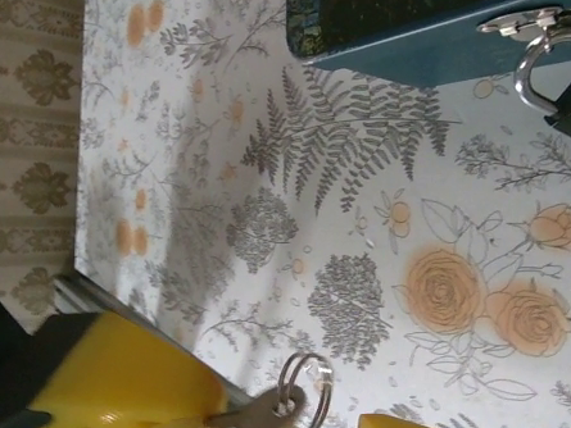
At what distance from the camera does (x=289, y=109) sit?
1.030ft

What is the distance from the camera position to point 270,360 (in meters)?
0.327

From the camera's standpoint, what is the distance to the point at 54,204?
26.42 inches

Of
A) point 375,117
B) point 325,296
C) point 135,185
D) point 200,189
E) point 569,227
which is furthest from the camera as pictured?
point 135,185

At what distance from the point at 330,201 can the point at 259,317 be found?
10.1 centimetres

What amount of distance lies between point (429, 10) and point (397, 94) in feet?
0.329

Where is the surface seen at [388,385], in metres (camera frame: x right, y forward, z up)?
(0.053, 0.253, -0.088)

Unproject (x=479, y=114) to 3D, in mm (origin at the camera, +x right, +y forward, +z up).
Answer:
(83, 220, 42)

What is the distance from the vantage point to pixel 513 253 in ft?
0.678

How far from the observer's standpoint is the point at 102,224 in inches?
21.75

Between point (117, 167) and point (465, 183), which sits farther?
point (117, 167)

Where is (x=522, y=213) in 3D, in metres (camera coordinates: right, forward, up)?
(0.096, 0.204, 0.000)

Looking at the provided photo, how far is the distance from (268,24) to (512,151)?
0.611 ft

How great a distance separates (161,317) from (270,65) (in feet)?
0.802

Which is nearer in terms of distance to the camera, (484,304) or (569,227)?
(569,227)

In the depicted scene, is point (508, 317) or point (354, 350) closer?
point (508, 317)

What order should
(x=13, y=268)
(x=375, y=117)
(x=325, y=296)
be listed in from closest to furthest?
(x=375, y=117), (x=325, y=296), (x=13, y=268)

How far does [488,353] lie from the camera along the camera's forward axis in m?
0.214

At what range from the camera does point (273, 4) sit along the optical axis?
12.81 inches

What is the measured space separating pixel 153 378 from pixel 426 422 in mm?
162

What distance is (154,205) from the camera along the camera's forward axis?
0.453 metres

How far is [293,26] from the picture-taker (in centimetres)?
19.9

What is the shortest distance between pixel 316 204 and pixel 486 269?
0.109 meters
